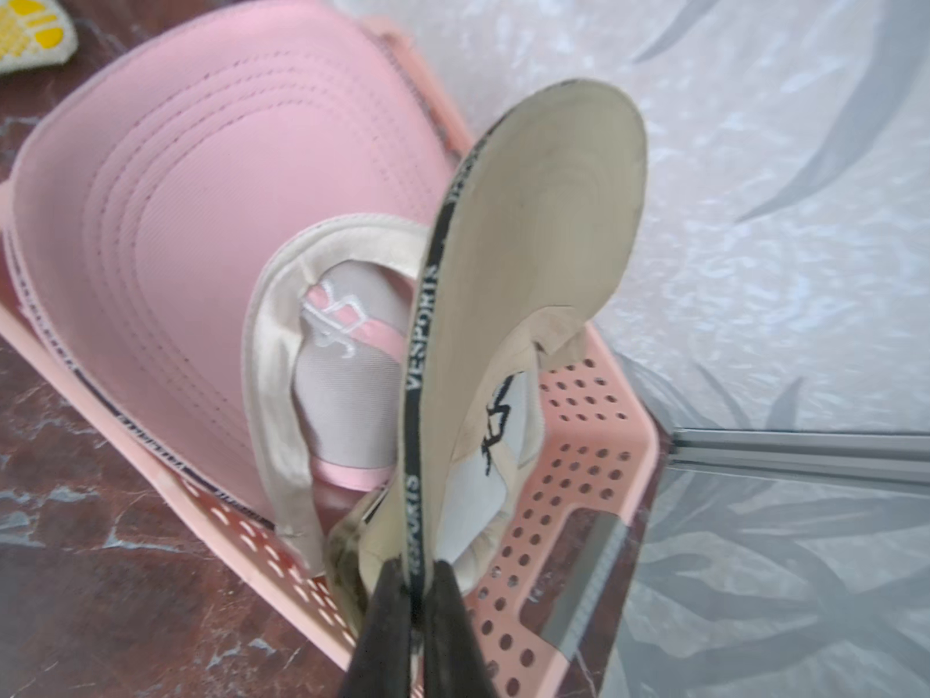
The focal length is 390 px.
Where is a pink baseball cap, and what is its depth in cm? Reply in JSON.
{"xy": [231, 182], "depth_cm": 15.3}
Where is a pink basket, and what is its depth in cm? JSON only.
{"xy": [595, 469], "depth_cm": 27.7}
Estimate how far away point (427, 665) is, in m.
0.066
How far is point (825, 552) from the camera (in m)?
0.334
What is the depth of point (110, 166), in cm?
12.4
